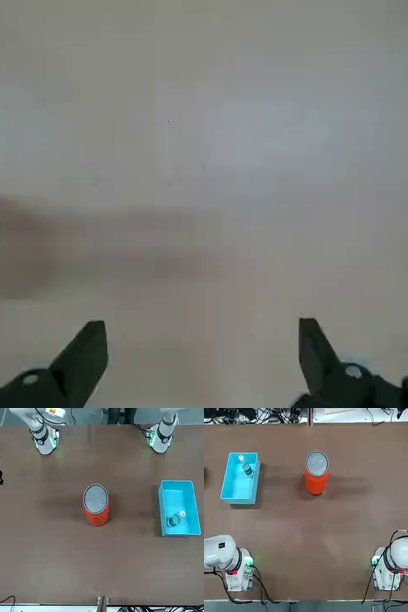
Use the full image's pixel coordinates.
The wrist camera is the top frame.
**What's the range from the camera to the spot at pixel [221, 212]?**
60.0 cm

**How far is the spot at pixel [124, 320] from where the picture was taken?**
62.7 cm

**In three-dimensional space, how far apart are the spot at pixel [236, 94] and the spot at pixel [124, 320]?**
46.3 cm

